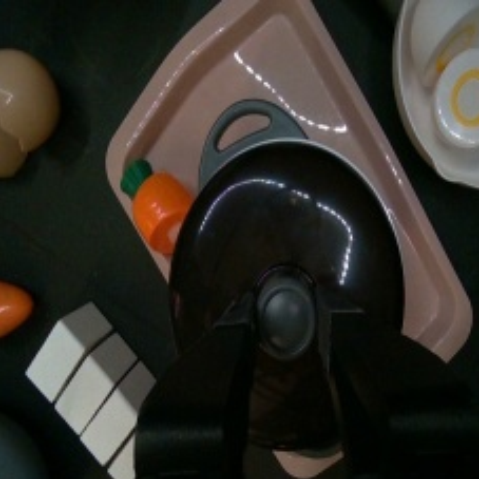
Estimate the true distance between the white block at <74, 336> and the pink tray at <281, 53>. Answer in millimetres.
191mm

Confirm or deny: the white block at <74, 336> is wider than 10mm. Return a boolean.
true

